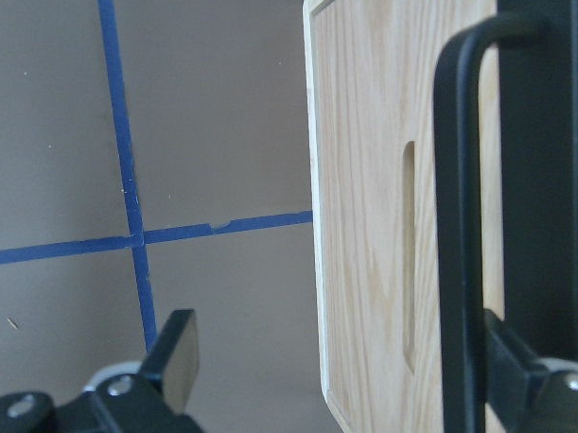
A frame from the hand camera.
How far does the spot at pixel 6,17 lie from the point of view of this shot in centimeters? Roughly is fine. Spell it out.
twenty-nine centimetres
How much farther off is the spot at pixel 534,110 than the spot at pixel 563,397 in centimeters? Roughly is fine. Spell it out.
four centimetres
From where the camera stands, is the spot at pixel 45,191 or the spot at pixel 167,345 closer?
the spot at pixel 167,345
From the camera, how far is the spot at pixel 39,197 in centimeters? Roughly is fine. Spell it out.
thirty-one centimetres
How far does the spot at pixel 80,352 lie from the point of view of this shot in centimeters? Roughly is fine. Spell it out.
thirty-four centimetres
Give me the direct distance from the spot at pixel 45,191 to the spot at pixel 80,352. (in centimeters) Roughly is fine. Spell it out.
twelve centimetres
